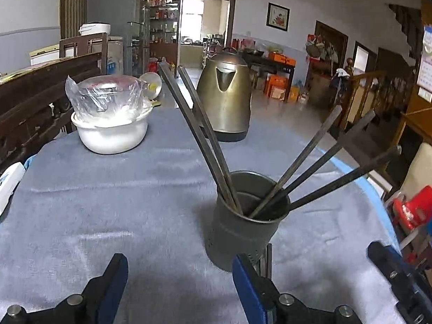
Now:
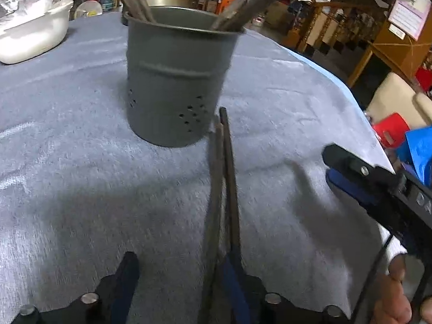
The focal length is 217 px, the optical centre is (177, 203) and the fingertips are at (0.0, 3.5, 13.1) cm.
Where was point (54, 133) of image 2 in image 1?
[151, 249]
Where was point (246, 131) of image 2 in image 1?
[283, 258]
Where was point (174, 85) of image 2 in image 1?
[242, 243]
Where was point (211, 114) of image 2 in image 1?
[261, 251]
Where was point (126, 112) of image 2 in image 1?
[203, 241]
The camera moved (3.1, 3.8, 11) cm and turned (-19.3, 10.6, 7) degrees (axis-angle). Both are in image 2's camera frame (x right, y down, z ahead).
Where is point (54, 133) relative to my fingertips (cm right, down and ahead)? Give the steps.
Same point in image 1: (151, 249)
Lens distortion: too large to triangulate
Depth ≈ 17.8 cm
Right of the camera ≈ -12.0 cm
Down from the camera ≈ -6.8 cm
From the fingertips = (right, down, depth) − fingertips = (-12.0, -6.8, 17.8) − (0.0, 3.5, 13.1) = (-12.0, -10.3, 4.7) cm
Would closing now pinch that exact spot? no
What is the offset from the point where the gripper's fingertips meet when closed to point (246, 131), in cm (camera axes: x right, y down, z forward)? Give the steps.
Same point in image 1: (283, 258)
Lens distortion: too large to triangulate
Depth ≈ 21.4 cm
Right of the camera ≈ 7.3 cm
Down from the camera ≈ -7.7 cm
From the fingertips = (right, down, depth) − fingertips = (7.3, -7.7, 21.4) − (0.0, 3.5, 13.1) = (7.3, -11.2, 8.3) cm
Would closing now pinch that exact spot? no
